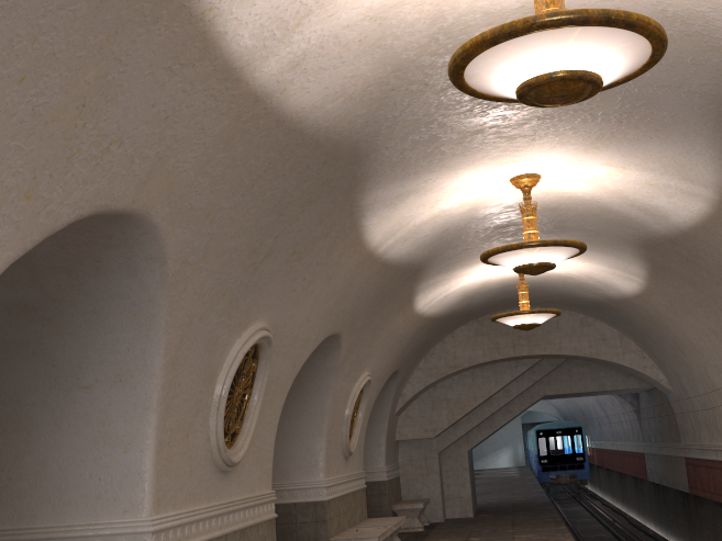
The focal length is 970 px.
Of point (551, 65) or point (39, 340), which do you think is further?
point (39, 340)

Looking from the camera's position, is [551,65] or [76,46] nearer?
[76,46]

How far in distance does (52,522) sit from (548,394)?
15.6 meters

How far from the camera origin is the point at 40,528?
6384 millimetres

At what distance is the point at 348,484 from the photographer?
45.4 feet

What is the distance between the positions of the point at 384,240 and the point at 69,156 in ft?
18.4

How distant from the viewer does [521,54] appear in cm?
424

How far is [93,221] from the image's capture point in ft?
17.1

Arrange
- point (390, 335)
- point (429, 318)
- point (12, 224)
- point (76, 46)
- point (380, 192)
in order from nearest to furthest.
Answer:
point (76, 46) → point (12, 224) → point (380, 192) → point (390, 335) → point (429, 318)

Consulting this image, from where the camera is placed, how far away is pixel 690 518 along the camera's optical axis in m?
19.2

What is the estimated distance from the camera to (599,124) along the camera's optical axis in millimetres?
7746

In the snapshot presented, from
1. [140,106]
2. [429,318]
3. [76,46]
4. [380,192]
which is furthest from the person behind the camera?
[429,318]

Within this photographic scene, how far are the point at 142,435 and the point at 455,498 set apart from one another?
1515 cm

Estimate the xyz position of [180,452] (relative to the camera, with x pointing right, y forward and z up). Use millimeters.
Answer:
(-1264, 6871, -1280)

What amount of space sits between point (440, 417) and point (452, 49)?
14093 mm

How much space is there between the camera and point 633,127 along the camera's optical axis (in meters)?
7.70

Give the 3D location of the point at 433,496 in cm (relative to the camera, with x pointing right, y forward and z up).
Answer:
(148, 1990, -462)

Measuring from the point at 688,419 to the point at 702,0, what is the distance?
13.4 meters

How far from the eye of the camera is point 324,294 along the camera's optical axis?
944cm

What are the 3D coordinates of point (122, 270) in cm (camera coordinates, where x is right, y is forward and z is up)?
(-142, 583, 0)

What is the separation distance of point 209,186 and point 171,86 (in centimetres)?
115

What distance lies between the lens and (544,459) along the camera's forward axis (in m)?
40.4
